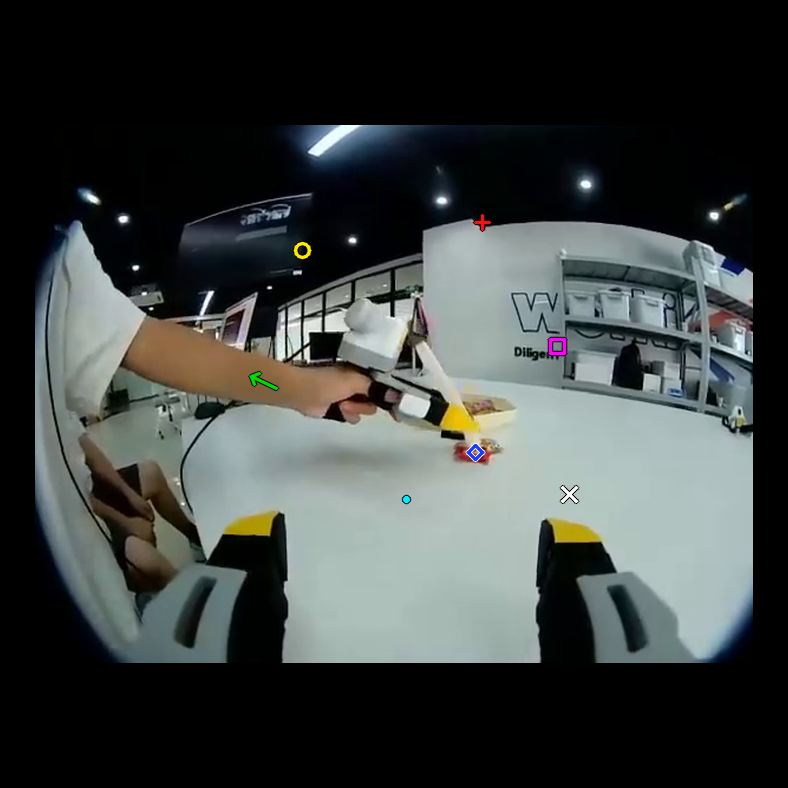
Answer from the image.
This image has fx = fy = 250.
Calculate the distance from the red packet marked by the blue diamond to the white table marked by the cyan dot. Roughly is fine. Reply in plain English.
Taking depth into account, the red packet marked by the blue diamond and the white table marked by the cyan dot are 5 in apart.
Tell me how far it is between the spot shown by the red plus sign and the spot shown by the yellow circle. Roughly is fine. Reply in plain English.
The spot shown by the yellow circle lies at a distance from the spot shown by the red plus sign of about 103 in.
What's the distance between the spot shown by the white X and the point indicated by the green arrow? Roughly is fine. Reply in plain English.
The estimated distance from the point indicated by the green arrow to the spot shown by the white X is 14 in.
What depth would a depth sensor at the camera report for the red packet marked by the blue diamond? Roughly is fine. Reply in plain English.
Along the camera's viewing axis, the red packet marked by the blue diamond is 12 in out.
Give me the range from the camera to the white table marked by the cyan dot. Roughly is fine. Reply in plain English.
The distance between the lens and the white table marked by the cyan dot is 8 in.
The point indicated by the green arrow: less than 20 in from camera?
Yes
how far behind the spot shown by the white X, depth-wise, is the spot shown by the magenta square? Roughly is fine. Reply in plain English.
Depth-wise, the spot shown by the magenta square exceeds the spot shown by the white X by 77 in.
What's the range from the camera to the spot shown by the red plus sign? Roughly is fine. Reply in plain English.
Measured from the camera, the spot shown by the red plus sign is 92 in away.
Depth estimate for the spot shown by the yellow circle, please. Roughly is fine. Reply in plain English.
The distance between the lens and the spot shown by the yellow circle is 29 in.
